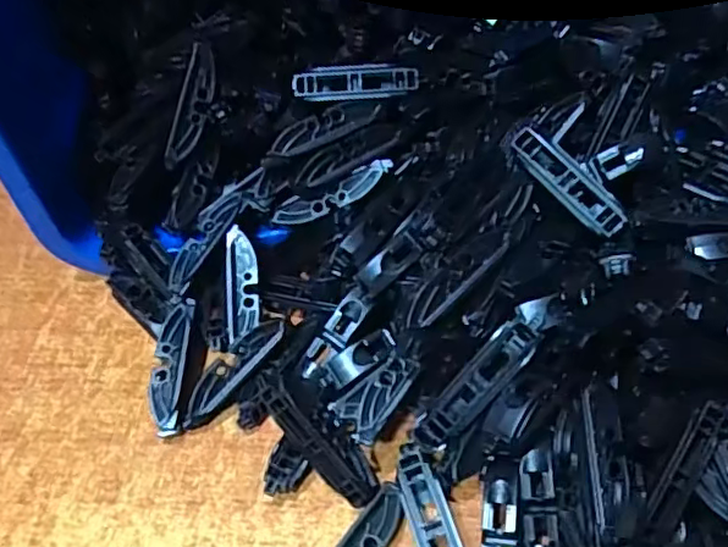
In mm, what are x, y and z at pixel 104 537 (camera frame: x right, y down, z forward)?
(-131, 134, 344)

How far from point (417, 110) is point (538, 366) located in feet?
0.544

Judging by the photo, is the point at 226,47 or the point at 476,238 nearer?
the point at 476,238

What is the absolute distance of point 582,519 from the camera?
0.977 feet

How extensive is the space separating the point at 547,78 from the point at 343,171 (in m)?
0.135

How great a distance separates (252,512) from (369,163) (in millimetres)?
207

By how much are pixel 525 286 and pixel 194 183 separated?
0.740 feet

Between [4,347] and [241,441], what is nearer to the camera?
[241,441]

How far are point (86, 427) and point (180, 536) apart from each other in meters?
0.091

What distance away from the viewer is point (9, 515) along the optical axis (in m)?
0.356

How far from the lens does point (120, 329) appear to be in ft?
1.412

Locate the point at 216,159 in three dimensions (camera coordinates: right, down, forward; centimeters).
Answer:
(-9.8, -7.6, 45.3)

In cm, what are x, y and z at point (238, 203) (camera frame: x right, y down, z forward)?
(-7.8, -4.4, 42.2)

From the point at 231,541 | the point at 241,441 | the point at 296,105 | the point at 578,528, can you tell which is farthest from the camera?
the point at 296,105

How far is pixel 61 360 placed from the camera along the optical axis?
419 millimetres

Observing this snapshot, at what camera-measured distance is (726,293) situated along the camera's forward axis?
1.190 feet

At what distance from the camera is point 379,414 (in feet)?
1.086

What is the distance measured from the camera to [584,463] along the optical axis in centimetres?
30.7

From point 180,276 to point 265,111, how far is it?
4.45 inches

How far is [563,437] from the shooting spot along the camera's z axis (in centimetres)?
32.3

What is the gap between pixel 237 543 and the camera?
338mm

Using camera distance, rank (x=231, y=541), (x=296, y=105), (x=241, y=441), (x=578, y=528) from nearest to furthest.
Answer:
(x=578, y=528) → (x=231, y=541) → (x=241, y=441) → (x=296, y=105)

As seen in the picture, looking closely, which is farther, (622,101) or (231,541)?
(622,101)
